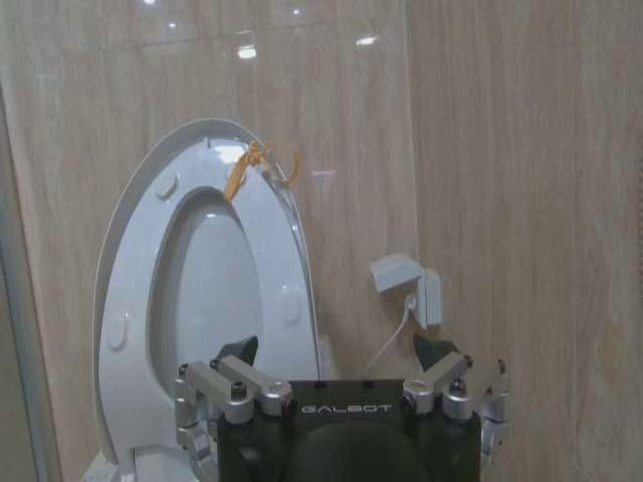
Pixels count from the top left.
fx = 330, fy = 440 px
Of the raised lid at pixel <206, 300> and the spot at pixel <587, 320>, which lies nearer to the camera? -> the spot at pixel <587, 320>
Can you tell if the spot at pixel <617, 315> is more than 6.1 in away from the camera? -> yep
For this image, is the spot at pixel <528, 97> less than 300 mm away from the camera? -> nope
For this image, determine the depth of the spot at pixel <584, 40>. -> roughly 33.1 cm
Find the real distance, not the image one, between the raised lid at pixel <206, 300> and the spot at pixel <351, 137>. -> roughly 48.4 cm
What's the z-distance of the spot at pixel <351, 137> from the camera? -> roughly 86.3 cm
